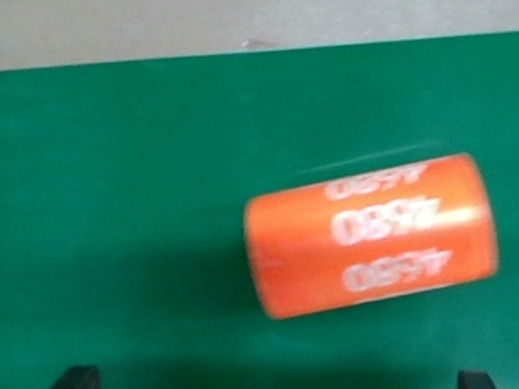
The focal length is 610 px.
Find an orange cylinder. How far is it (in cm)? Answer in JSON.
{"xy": [405, 229], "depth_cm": 20.5}
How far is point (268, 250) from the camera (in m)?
0.209
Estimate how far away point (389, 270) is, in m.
0.209
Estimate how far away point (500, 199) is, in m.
0.239
